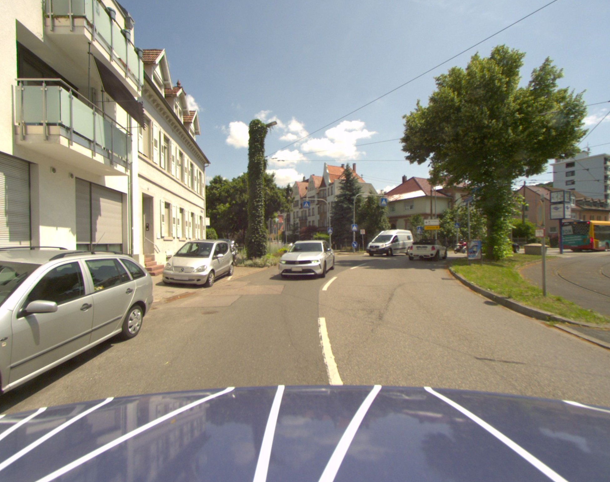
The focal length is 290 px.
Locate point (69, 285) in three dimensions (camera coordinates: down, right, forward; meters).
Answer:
(0.58, -3.07, 3.45)

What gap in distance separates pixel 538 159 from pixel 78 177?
23.9m

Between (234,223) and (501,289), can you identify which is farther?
(234,223)

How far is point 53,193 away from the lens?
22.4 ft

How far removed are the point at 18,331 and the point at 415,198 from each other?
43.1 meters

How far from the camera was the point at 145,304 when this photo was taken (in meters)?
4.79

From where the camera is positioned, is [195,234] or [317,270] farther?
[195,234]

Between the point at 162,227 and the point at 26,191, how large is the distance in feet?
25.4

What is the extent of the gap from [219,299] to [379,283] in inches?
211

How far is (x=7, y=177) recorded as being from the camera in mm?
5756

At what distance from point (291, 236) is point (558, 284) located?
65.4 meters

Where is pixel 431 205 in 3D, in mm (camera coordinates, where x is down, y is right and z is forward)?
(-4732, 16872, 40290)

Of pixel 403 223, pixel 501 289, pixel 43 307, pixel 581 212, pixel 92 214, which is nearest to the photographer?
pixel 43 307

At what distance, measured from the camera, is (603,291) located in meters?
9.26

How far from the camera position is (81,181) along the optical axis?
25.9 ft

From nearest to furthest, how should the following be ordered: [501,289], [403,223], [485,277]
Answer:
1. [501,289]
2. [485,277]
3. [403,223]

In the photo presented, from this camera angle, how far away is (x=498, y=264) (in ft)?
49.8

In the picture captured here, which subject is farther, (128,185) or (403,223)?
(403,223)

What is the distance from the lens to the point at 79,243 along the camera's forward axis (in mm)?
8029

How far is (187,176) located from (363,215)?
27723 millimetres

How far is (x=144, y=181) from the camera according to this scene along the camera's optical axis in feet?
39.7

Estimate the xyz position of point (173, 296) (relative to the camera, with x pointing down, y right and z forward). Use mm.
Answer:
(1712, -4083, 8471)

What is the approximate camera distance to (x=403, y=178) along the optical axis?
158ft
